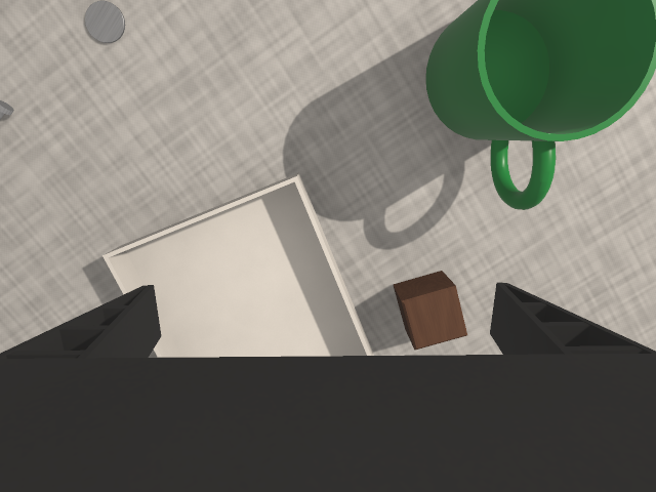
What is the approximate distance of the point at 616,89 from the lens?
8.04 inches

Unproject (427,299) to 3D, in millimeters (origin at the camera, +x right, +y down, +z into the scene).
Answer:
(61, 33, 272)

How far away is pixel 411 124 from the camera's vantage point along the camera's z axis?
11.04 inches

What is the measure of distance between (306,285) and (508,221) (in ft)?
0.467

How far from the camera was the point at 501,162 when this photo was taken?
26.0cm

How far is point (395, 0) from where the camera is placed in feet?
0.863

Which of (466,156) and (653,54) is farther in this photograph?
(466,156)

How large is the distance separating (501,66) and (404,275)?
14.4 cm

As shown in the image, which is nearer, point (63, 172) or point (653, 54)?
point (653, 54)

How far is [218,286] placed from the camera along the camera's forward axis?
30.0 cm

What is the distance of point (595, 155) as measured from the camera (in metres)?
0.287

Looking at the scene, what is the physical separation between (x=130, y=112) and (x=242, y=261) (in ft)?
0.382

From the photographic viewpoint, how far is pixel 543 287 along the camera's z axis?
30.8cm

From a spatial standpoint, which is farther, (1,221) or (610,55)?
(1,221)

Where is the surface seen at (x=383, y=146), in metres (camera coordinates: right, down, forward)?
(0.036, -0.064, 0.283)

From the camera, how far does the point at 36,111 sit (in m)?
0.274

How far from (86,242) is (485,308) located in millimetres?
276
